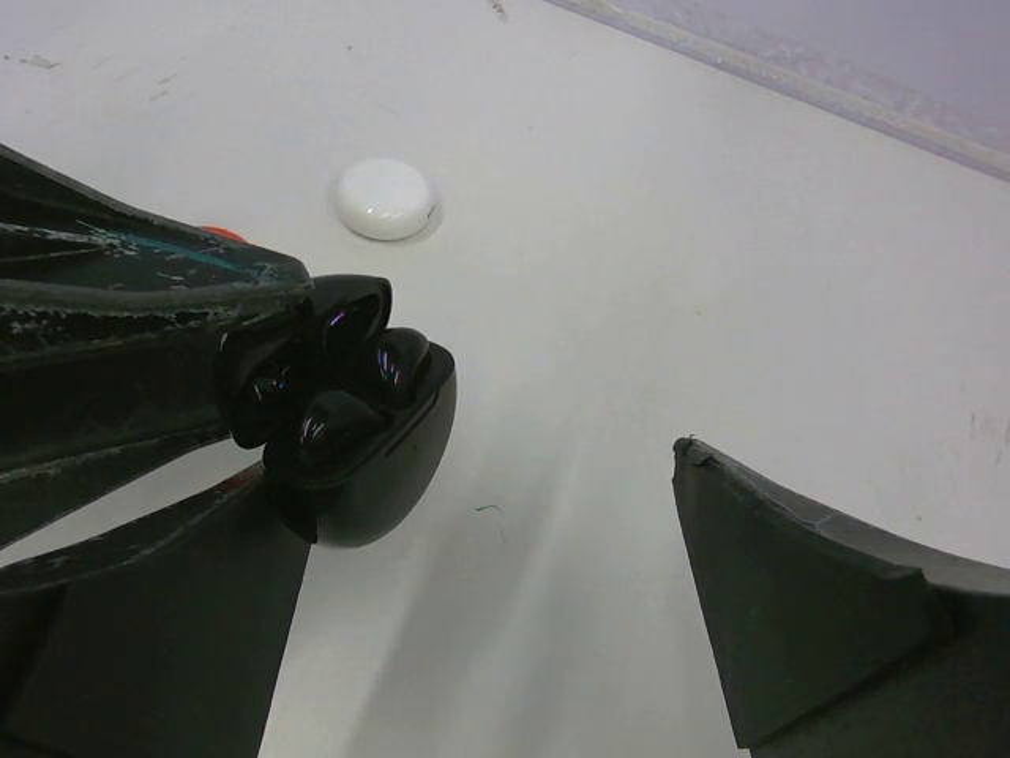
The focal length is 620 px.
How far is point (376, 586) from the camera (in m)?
0.221
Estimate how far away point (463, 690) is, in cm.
20.7
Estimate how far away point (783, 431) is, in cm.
28.7
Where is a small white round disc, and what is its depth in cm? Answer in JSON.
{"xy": [384, 196], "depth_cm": 30.0}
